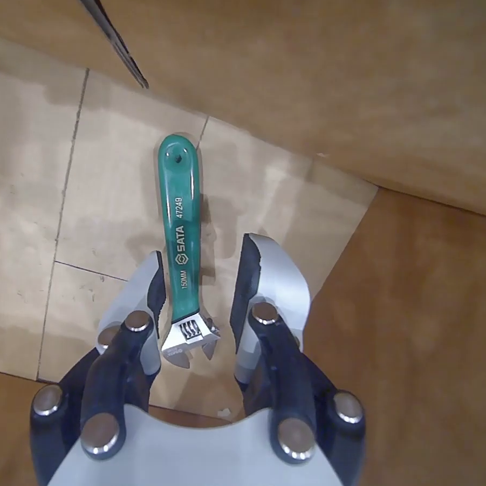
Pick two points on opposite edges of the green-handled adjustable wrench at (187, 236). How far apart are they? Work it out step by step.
Real size ≈ 13.4 cm
Opposite edges: (186, 138), (190, 350)
Size in the image = √((190 - 186)² + (350 - 138)²) = 212 px
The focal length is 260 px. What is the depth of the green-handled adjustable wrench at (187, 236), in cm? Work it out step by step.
Distance = focal length × real size / size in the image = 260 × 13.4 / 212 = 16.4 cm
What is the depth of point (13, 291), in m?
0.171
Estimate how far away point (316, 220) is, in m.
0.159
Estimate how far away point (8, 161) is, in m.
0.138
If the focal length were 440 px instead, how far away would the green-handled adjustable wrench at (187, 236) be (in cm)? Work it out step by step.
Distance = focal length × real size / size in the image = 440 × 13.4 / 212 = 27.8 cm
